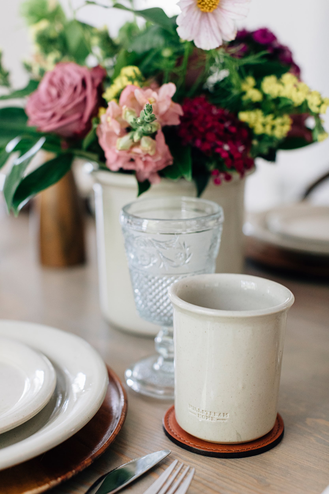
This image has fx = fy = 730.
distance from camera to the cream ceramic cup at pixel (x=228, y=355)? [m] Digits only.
0.50
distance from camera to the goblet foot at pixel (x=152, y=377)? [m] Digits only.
0.62
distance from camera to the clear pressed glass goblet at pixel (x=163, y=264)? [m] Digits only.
0.59
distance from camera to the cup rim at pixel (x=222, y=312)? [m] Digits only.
0.48
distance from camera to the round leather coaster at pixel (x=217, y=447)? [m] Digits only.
0.52
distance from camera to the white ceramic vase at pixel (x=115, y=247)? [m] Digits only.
0.72
